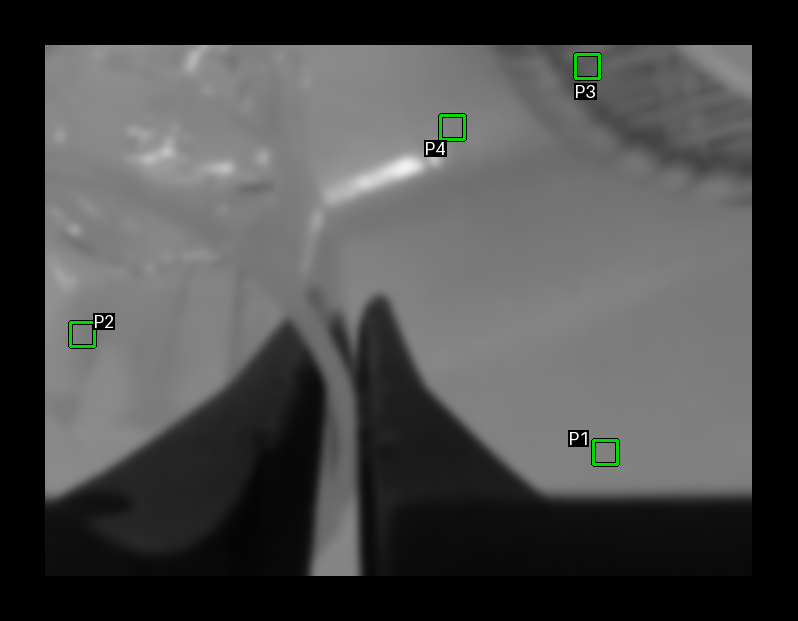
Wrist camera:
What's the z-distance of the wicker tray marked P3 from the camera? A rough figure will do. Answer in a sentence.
The z-distance from the camera to the wicker tray marked P3 is 185mm.
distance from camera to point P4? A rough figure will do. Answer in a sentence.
From the lens, point P4 is about 215mm away.
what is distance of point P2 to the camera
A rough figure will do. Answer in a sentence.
Point P2 lies at roughly 228mm from the camera.
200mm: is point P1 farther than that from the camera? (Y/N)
Y
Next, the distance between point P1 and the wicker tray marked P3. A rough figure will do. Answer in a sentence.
distance from point P1 to the wicker tray marked P3 is roughly 121mm
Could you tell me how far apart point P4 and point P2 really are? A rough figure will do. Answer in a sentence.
The distance from point P4 to point P2 is 96mm.
